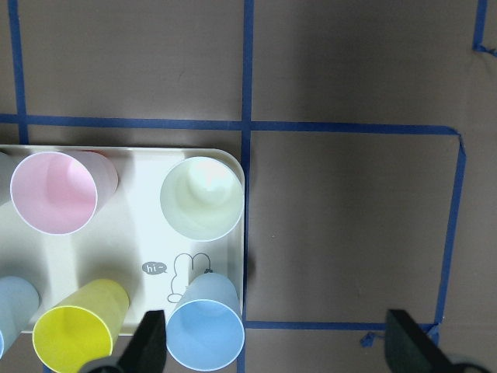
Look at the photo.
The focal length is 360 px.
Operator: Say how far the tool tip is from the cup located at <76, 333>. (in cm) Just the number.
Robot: 32
